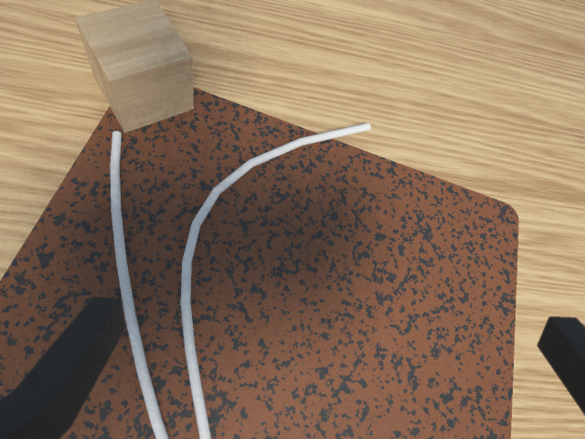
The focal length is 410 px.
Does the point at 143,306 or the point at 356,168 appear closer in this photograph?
the point at 143,306

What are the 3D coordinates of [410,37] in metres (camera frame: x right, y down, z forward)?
(0.088, -0.135, 0.303)

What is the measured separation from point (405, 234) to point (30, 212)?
0.642 ft

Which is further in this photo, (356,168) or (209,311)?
(356,168)

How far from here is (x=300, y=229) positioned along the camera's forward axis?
22.3 centimetres

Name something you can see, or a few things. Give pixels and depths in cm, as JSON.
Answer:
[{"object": "cube", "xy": [138, 63], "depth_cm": 19.4}]

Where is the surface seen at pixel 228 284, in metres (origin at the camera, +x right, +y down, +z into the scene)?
(-0.032, 0.033, 0.204)

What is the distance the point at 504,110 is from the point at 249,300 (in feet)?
0.750

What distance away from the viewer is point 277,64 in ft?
0.874

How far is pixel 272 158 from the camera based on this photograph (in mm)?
237

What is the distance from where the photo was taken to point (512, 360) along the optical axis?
21.9cm

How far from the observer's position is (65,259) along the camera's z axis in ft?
0.633

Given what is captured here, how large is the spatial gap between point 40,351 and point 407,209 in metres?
0.198

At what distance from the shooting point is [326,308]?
0.209 m

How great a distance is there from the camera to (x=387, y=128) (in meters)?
0.264

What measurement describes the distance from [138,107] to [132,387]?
0.446 feet

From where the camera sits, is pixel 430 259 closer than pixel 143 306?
No

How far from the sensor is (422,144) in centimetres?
26.5
